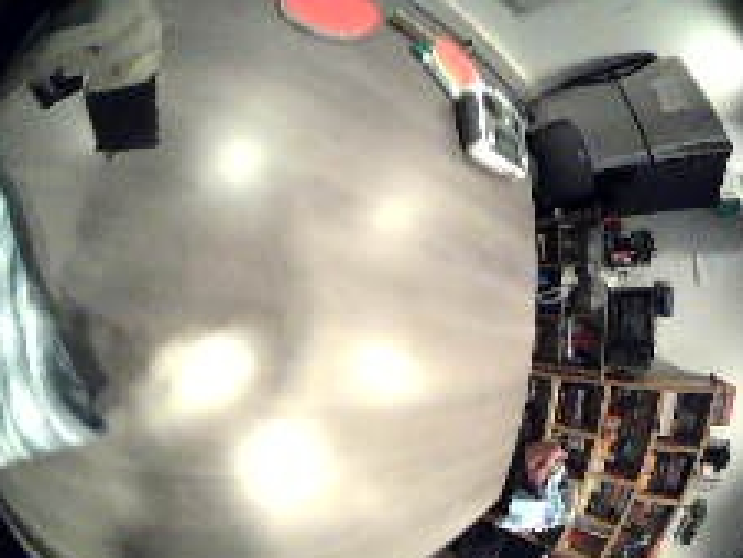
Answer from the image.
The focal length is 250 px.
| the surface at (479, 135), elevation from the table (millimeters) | 41 |
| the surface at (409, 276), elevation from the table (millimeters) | 0 |
